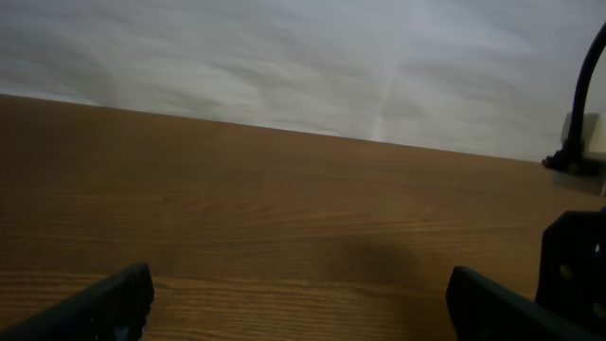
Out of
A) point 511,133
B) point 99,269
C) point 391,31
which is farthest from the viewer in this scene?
point 511,133

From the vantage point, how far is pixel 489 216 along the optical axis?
19.15 inches

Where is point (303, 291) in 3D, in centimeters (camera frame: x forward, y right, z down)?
(30.5, 0.6, 12.0)

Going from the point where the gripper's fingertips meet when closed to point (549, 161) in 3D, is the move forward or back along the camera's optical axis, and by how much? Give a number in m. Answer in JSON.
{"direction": "forward", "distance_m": 0.125}

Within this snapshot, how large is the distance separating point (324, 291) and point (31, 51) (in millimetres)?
561

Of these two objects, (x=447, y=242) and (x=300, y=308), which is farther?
(x=447, y=242)

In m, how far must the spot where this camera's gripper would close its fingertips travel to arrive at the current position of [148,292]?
0.048

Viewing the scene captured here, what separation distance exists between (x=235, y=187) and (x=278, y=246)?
0.125 m

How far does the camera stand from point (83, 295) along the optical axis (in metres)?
0.073

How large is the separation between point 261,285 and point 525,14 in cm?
61.9

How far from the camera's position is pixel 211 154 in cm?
49.8

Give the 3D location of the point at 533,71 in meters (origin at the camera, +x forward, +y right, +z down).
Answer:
(0.590, 0.458, -0.194)

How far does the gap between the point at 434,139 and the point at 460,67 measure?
0.161m

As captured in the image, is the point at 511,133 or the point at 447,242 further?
the point at 511,133

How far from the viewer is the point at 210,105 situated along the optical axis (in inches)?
22.95

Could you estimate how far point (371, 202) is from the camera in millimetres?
464

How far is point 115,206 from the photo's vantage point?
35.8cm

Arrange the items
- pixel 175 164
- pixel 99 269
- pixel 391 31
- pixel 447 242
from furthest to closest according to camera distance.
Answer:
pixel 391 31
pixel 175 164
pixel 447 242
pixel 99 269

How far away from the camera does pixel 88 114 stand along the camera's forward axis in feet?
1.749

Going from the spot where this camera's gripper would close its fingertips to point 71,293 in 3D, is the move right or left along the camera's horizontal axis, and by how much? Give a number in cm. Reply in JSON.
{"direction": "left", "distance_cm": 19.4}

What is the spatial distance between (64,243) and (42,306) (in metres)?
0.070

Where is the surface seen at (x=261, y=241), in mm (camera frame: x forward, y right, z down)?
(353, -41, 80)

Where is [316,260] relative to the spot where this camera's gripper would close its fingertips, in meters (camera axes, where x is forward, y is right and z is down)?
(0.245, 0.021, 0.064)

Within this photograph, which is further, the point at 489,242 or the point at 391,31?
the point at 391,31

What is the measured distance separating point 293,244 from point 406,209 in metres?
0.203

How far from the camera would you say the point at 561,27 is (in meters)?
0.543

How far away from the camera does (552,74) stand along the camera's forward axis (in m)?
0.596
